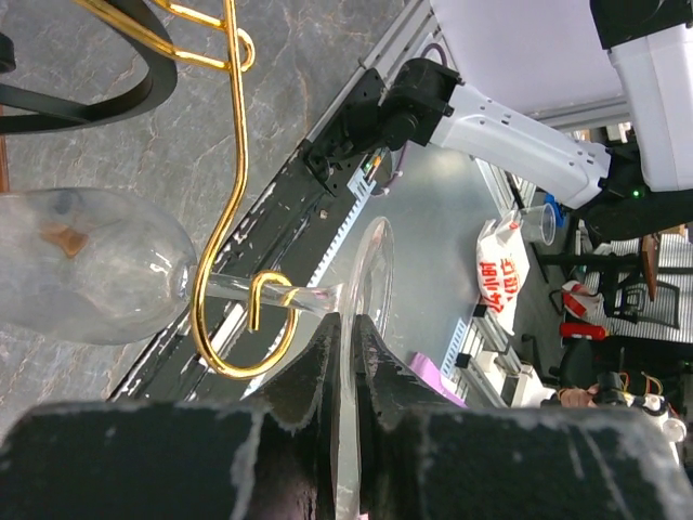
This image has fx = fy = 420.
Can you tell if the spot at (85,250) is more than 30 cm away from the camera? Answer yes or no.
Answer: No.
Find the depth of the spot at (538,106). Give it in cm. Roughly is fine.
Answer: 77 cm.
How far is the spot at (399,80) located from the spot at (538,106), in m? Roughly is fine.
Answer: 0.42 m.
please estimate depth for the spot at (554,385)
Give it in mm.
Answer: 3140 mm.
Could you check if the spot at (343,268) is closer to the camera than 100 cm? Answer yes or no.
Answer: Yes.
